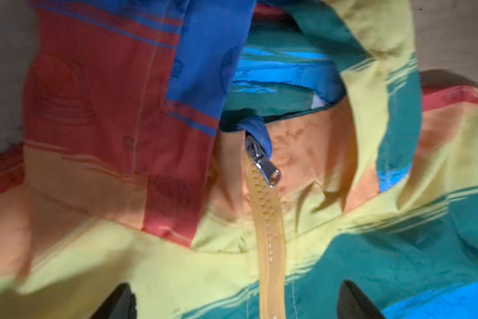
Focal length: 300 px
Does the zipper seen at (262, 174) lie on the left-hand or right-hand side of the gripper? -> right
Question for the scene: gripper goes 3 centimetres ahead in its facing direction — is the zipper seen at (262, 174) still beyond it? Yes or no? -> yes
